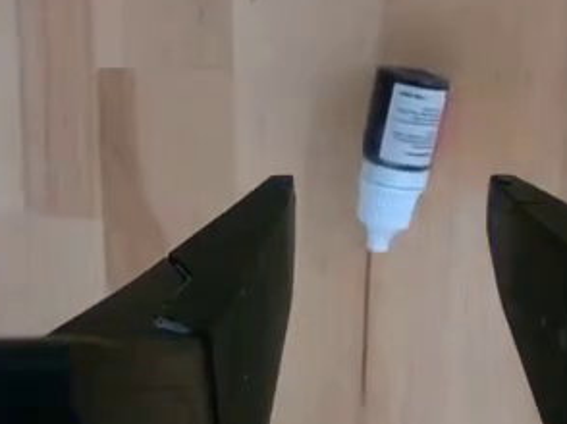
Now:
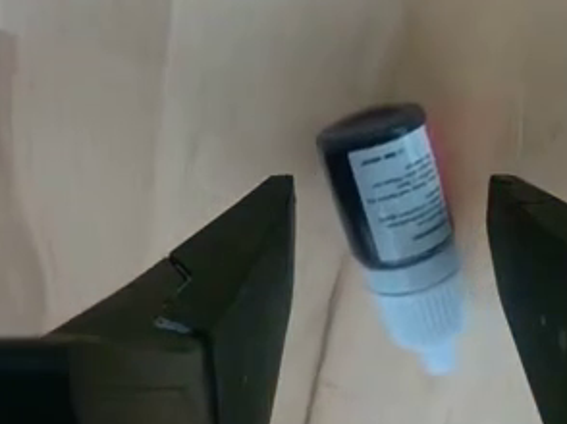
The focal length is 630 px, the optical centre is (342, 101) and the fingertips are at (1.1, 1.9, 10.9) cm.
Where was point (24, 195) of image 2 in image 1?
[147, 183]
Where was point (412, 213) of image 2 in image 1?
[413, 137]
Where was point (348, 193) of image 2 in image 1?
[381, 108]
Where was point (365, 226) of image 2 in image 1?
[381, 132]
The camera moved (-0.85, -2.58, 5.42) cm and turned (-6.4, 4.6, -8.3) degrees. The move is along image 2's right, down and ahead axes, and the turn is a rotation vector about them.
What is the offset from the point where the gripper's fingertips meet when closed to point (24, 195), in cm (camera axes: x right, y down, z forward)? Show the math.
In image 1: (147, 183)
Lens distortion: small
With the camera's turn undone = (147, 183) rotated by (6.4, -4.6, 8.3) degrees = (86, 80)
Parallax in y = 80 − 195 = -115 px
Pixels from centre = 80 − 101 = -21 px
Depth = (focal length × move down − pixels from centre × move ahead) ÷ parallax = (630 × (-2.58) − (-21) × 5.42) ÷ (-115) = (-1625.4 − (-113.82)) ÷ (-115) = -1511.58 ÷ (-115) = 13.1 cm
Right of the camera = (x − centre x) × depth ÷ focal length = (24 − 342) × 13.1 ÷ 630 = -6.6 cm
Down from the camera = (y − centre y) × depth ÷ focal length = (195 − 101) × 13.1 ÷ 630 = 2.0 cm
From the fingertips = (right, down, depth) − fingertips = (-6.6, 2.0, 13.1) − (1.1, 1.9, 10.9) = (-7.7, 0.1, 2.2) cm
Between the fingers? no
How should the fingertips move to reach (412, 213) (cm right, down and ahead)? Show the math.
In image 1: (413, 137)
Lens distortion: small
With the camera's turn undone = (413, 137) rotated by (6.4, -4.6, 8.3) degrees = (361, 73)
Parallax in y = 73 − 213 = -140 px
Pixels from centre = 73 − 101 = -28 px
Depth = (focal length × move down − pixels from centre × move ahead) ÷ parallax = (630 × (-2.58) − (-28) × 5.42) ÷ (-140) = (-1625.4 − (-151.76)) ÷ (-140) = -1473.64 ÷ (-140) = 10.5 cm
Right of the camera = (x − centre x) × depth ÷ focal length = (412 − 342) × 10.5 ÷ 630 = 1.2 cm
Down from the camera = (y − centre y) × depth ÷ focal length = (213 − 101) × 10.5 ÷ 630 = 1.9 cm
From the fingertips = (right, down, depth) − fingertips = (1.2, 1.9, 10.5) − (1.1, 1.9, 10.9) = (0.1, 0.0, -0.4) cm
Between the fingers? yes
